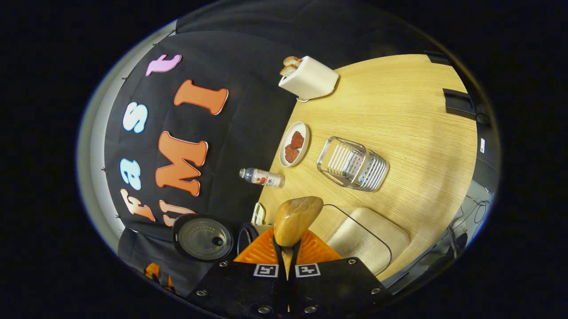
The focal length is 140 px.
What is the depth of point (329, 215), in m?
0.315
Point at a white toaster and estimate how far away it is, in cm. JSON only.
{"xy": [309, 79], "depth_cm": 37.1}
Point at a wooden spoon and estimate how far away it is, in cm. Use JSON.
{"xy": [295, 219], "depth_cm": 9.4}
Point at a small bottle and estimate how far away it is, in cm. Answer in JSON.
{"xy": [262, 177], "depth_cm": 55.0}
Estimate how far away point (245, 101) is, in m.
0.678
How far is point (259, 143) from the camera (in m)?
0.783
